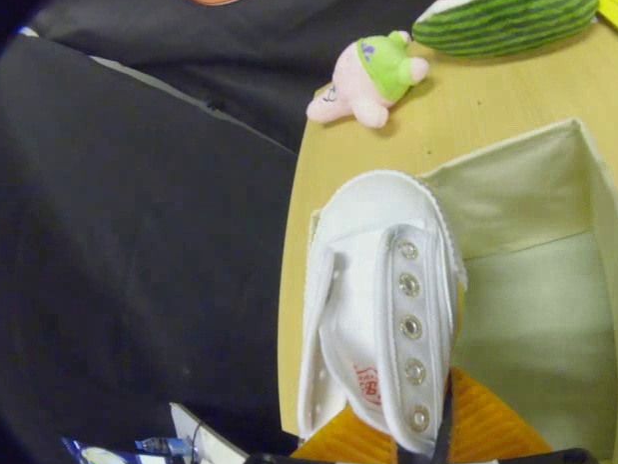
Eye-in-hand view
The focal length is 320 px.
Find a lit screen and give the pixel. I don't see the lit screen anywhere in the frame.
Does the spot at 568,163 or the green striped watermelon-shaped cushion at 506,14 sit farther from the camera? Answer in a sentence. The green striped watermelon-shaped cushion at 506,14 is the more distant one.
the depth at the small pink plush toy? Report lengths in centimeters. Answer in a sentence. The depth is 43.9 centimeters.
